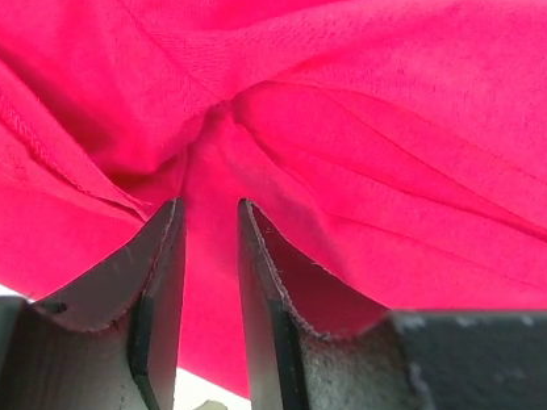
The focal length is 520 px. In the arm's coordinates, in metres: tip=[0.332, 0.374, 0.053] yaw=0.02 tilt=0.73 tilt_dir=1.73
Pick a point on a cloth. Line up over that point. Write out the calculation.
Cloth: at (53, 32)
Where the gripper would land: (221, 190)
Gap right in the picture ≈ -0.052 m
Gap up in the picture ≈ 0.053 m
Picture right, in the arm's axes = (cos(yaw), sin(yaw)) = (cos(0.02), sin(0.02)) = (1.000, 0.020)
Picture up, in the arm's axes = (-sin(yaw), cos(yaw)) = (-0.020, 1.000)
Move = gap right · picture right + gap up · picture up = -0.052 · (1.000, 0.020) + 0.053 · (-0.020, 1.000) = (-0.053, 0.052) m
New position = tip + move = (0.332, 0.374) + (-0.053, 0.052) = (0.279, 0.426) m
Distance to move = √((-0.053)² + 0.052²) = 0.074 m
Lined up already (within 0.02 m)? 0.074 ≥ 0.02, so no
